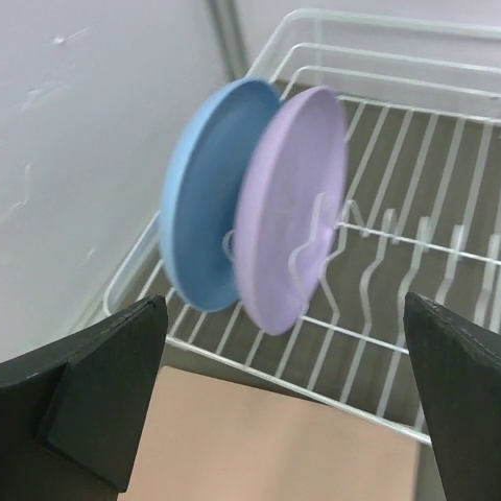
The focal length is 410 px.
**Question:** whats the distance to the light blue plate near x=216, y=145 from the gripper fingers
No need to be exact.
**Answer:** I'd put it at 181 mm.

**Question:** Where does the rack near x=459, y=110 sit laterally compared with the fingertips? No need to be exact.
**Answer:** Should be 213 mm to the right.

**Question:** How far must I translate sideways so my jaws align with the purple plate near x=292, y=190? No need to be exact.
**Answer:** It comes to 7 mm to the right.

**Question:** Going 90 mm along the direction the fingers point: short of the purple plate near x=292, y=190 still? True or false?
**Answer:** True

